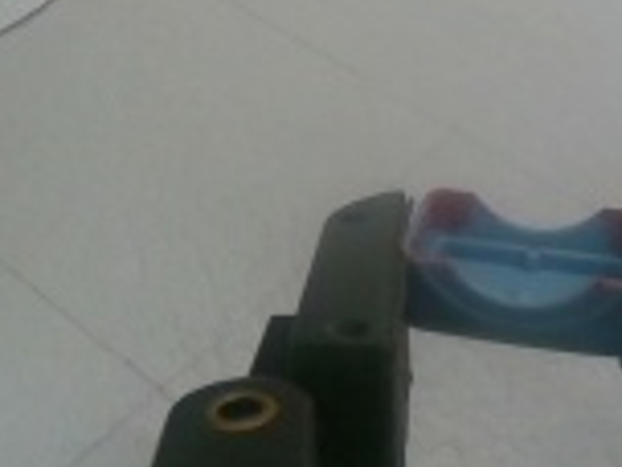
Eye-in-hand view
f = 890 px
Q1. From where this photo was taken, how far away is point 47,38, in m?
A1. 0.219

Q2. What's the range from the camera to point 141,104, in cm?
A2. 20.6

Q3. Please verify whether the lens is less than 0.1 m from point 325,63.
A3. No.

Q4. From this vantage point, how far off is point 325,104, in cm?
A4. 21.0

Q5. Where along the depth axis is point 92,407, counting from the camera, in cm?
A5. 15.6

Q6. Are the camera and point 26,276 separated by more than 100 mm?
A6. Yes.

